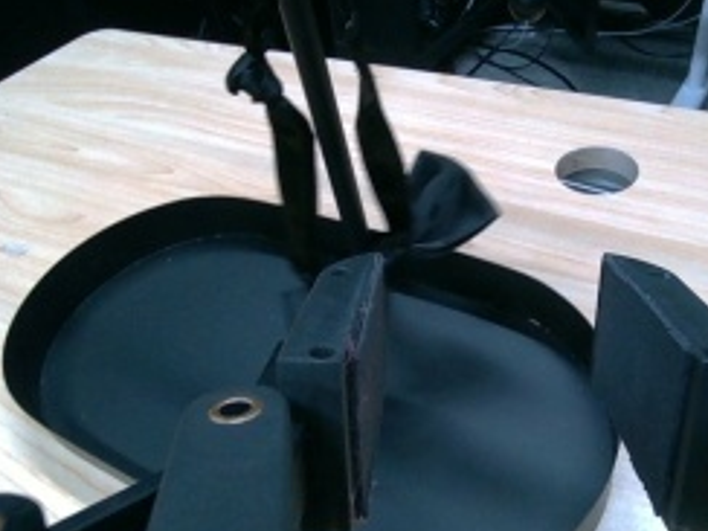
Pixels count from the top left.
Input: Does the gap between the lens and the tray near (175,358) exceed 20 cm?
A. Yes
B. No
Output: A
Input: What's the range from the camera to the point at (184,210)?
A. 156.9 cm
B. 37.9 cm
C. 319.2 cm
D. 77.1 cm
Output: B
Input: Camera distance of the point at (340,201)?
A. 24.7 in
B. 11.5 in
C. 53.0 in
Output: B
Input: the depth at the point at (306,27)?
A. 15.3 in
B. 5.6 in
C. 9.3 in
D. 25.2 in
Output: C
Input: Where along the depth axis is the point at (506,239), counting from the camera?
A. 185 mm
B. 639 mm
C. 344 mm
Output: C
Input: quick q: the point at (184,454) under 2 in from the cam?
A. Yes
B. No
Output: B
